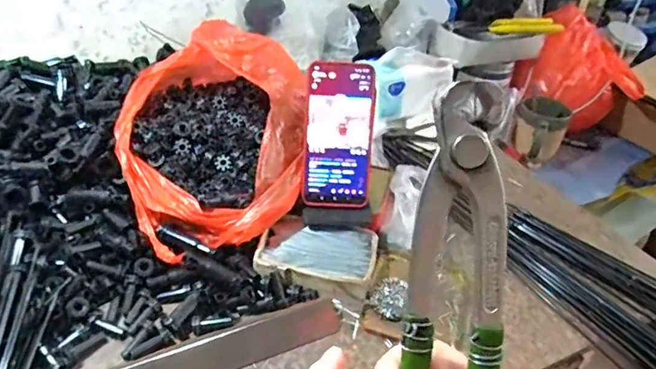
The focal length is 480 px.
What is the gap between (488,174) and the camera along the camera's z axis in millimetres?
180

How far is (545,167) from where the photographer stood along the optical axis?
2.994ft

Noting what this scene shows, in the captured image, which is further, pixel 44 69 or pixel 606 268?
pixel 44 69

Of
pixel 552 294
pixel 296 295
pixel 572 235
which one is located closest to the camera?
pixel 296 295

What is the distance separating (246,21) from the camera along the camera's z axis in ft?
2.379

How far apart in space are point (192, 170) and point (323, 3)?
48.5 cm

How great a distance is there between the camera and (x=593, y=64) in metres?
0.900

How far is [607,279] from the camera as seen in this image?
585mm

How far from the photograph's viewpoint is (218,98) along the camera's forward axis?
653mm

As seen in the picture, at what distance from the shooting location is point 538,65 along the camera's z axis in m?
0.900

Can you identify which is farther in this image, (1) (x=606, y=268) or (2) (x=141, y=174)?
(1) (x=606, y=268)

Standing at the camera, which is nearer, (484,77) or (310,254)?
(310,254)

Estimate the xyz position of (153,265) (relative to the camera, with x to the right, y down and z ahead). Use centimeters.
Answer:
(-18.2, 8.5, 50.2)

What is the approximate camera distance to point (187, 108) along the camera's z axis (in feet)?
2.004

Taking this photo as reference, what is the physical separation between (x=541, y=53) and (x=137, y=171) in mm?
734

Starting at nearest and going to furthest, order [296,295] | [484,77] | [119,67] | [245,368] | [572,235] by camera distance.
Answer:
[245,368], [296,295], [572,235], [119,67], [484,77]

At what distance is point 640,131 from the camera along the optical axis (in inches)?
38.80

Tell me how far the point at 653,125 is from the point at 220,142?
0.851 meters

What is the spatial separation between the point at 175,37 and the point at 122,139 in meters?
0.330

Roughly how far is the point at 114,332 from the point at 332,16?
1.966ft

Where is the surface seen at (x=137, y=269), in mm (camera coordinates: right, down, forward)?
(-197, 88, 498)

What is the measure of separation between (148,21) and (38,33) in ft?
0.518

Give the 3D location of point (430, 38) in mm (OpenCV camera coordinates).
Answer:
(190, -270, 899)
